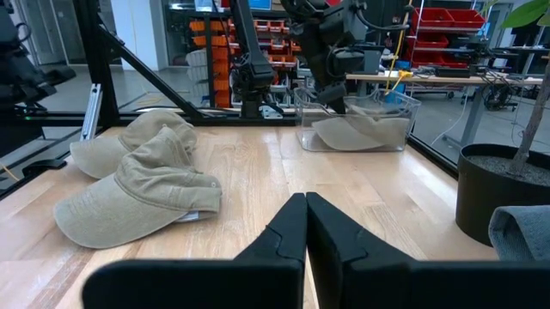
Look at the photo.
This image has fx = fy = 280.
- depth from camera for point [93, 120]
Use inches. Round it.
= 25
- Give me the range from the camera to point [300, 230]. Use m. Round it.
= 0.07
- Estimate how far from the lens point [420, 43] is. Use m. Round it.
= 3.49
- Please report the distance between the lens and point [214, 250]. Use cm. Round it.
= 32
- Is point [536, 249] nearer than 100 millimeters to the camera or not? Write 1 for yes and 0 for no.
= 0
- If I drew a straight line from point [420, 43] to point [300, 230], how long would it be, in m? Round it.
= 4.12
